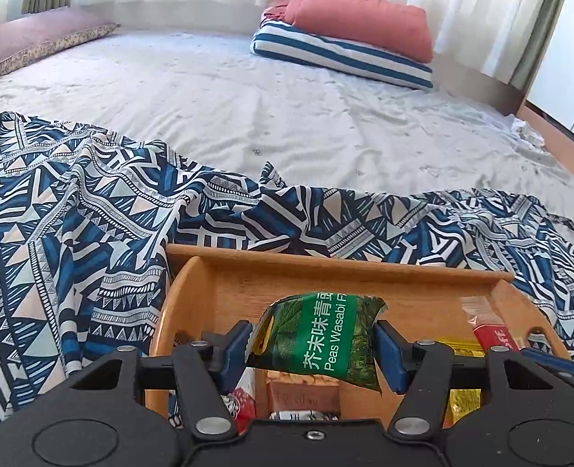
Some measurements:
Query: camera distance: the surface at (504, 8) less than the surface at (469, 281)?
Result: no
Query: From where this photo was taken, how far away is the surface at (362, 59), in m?
Result: 0.987 metres.
Query: Which is further off, the surface at (483, 11) or the surface at (255, 184)?
Result: It's the surface at (483, 11).
Query: Along the viewing direction, how far away is the surface at (114, 264), in m?
Result: Somewhere near 0.261 metres.
Query: Tell me if the surface at (353, 82) is beyond 0.66 metres from the camera.
Result: yes
